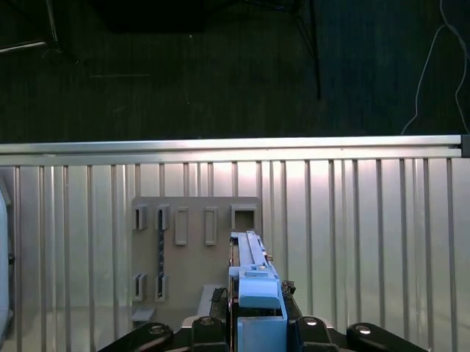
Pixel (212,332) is 14.5 inches above the work surface.
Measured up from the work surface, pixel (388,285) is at 0.0 inches.
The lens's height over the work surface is 18.7 inches.
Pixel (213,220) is 0.7 inches above the work surface.
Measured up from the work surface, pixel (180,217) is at 0.6 inches.
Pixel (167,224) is 0.7 inches above the work surface.
